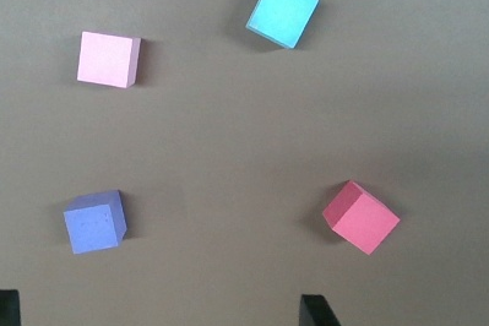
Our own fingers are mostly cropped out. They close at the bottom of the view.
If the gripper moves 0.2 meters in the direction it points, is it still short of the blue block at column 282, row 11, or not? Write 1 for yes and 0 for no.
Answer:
1
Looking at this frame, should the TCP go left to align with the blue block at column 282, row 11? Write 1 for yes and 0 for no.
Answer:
0
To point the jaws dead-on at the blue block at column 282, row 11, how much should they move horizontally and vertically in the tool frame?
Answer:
right 0.115 meters, then up 0.174 meters
